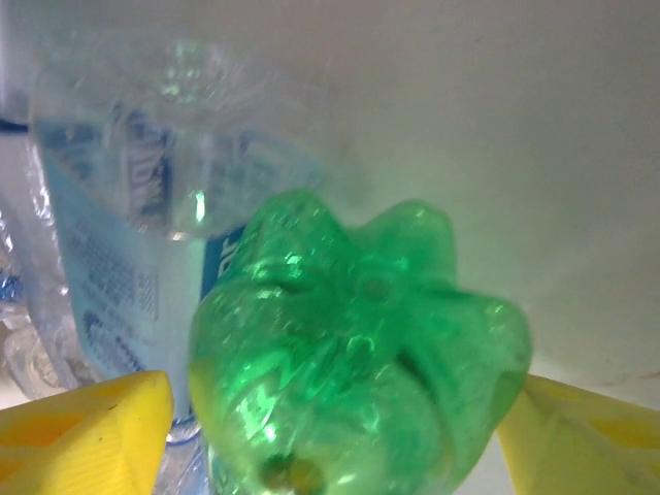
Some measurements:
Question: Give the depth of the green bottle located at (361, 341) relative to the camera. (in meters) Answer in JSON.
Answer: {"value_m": 0.064}

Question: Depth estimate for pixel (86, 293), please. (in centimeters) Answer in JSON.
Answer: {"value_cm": 10.4}

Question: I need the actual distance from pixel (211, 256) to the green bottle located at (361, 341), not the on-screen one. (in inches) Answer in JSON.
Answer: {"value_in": 1.5}

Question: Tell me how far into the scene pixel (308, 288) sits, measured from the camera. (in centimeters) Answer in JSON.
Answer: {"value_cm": 6.8}

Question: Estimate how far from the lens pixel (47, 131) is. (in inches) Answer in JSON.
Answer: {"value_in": 3.5}

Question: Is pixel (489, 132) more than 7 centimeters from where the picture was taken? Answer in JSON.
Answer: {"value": true}

